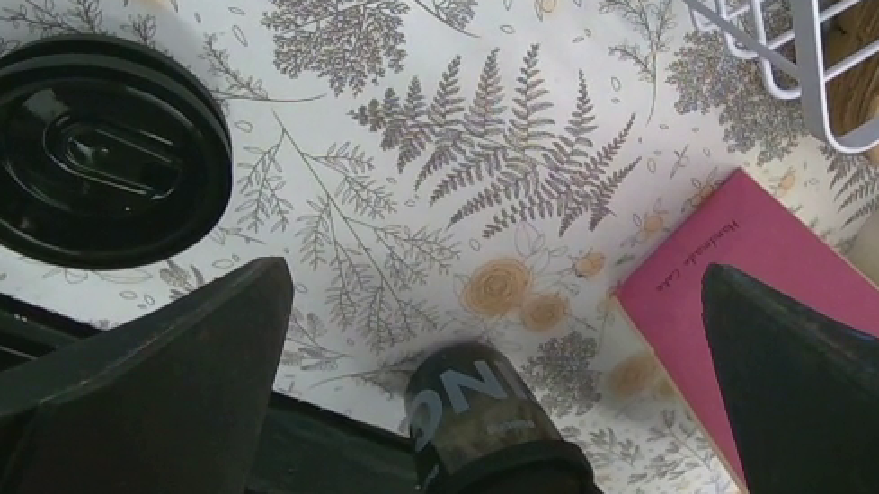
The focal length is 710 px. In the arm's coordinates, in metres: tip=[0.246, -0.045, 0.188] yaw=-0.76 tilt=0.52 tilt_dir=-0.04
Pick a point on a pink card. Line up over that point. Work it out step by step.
Pink card: at (730, 236)
Spot straight below the gripper: (331, 32)
Gap right in the picture ~ 0.196 m
Gap up in the picture ~ -0.129 m
Picture right, in the arm's axes = (cos(yaw), sin(yaw)) = (cos(-0.76), sin(-0.76)) = (0.725, -0.689)
Picture up, in the arm's axes = (-sin(yaw), cos(yaw)) = (0.689, 0.725)
Move = gap right * picture right + gap up * picture up = 0.196 * (0.725, -0.689) + (-0.129) * (0.689, 0.725) = (0.053, -0.229) m
New position = tip + move = (0.246, -0.045) + (0.053, -0.229) = (0.299, -0.274) m
Distance to move = sqrt(0.053**2 + (-0.229)**2) = 0.235 m
Already lined up (within 0.02 m)? 0.235 >= 0.02, so no
